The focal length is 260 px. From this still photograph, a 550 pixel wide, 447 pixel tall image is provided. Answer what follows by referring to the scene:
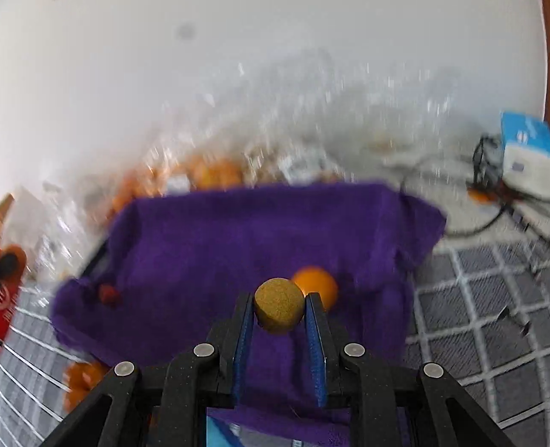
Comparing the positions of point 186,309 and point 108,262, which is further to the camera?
point 108,262

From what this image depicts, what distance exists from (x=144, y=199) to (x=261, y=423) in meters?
0.310

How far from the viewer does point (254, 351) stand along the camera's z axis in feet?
0.554

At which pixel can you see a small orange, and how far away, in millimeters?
[316,284], 169 millimeters

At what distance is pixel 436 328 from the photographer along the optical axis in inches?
5.77

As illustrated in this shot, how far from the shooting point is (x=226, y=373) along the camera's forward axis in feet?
0.224

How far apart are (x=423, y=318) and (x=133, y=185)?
16.82 inches

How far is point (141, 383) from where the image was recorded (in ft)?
0.207

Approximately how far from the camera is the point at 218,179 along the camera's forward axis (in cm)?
32.5

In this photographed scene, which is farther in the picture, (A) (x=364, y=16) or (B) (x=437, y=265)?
(A) (x=364, y=16)

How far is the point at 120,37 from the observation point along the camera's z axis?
29.6 cm

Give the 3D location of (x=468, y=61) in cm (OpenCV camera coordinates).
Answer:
(27.7, -24.0, 24.7)

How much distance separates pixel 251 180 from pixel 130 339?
0.212 m

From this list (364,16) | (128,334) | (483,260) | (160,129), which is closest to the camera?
(483,260)

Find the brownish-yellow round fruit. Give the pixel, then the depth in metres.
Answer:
(279, 305), 0.107 metres

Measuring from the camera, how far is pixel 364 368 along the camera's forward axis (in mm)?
66

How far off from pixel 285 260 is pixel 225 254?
0.064 m

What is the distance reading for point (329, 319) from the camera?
0.094 metres

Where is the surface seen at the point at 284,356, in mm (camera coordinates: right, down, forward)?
(6, 88, 159)
